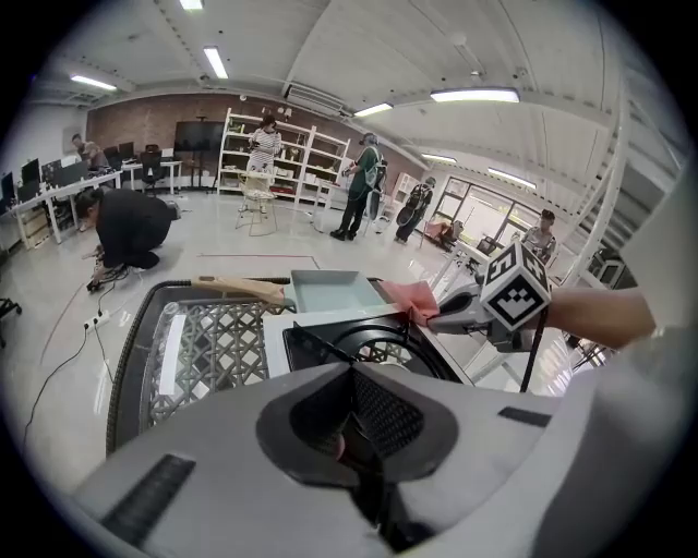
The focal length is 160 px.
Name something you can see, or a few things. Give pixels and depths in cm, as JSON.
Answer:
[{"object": "stove", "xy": [328, 322], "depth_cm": 22.2}, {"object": "cloth", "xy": [409, 298], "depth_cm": 28.6}, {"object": "wooden handle", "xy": [240, 286], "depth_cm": 25.2}, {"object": "pale square pan", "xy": [328, 292], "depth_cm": 40.8}]

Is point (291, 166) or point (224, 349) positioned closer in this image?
point (224, 349)

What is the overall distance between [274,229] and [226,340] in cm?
240.4

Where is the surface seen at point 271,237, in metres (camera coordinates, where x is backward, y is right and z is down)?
(-2.047, -1.060, -0.577)

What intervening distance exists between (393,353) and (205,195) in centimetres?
462.8

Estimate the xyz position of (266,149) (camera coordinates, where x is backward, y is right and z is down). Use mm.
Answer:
(-2039, -1324, -2076)

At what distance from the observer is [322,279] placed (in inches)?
16.62

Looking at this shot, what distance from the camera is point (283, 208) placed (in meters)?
3.270

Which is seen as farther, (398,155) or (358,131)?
(398,155)

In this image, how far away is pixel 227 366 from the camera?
0.198 m

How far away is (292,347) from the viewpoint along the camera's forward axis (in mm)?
175

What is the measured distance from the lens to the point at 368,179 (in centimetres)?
212.0

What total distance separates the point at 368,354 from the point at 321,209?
13.168 ft

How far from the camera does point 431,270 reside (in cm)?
294.2

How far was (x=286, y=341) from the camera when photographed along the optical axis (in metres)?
0.177

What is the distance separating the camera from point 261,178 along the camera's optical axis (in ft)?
7.110

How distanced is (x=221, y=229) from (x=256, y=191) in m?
0.717

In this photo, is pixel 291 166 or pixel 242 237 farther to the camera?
pixel 291 166
